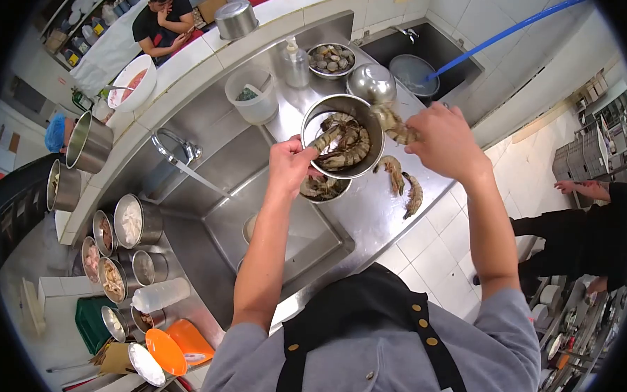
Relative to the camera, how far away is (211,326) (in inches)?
21.63

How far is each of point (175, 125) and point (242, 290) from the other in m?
0.599

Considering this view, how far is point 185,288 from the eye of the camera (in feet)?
1.816

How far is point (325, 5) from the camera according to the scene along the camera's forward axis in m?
0.519

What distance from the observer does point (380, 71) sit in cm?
57.0

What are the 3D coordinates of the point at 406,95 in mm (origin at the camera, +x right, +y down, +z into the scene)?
(332, -357, 664)

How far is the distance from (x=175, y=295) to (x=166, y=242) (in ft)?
0.676

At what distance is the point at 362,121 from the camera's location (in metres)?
0.453

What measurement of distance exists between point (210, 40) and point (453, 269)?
1.949 metres

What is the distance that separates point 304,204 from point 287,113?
1.508ft

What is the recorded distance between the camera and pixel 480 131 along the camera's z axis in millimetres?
880

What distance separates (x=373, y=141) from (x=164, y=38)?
1592 millimetres

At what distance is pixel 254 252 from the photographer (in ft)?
1.115

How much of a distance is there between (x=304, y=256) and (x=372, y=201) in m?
0.448

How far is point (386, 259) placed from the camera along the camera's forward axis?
1325mm

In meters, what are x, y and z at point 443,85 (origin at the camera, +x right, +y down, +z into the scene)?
(0.707, -0.598, 0.910)

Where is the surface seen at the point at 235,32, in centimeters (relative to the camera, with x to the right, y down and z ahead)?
(-22.2, -45.4, 45.0)

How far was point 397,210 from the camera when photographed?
611 millimetres

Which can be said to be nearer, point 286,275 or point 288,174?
point 288,174
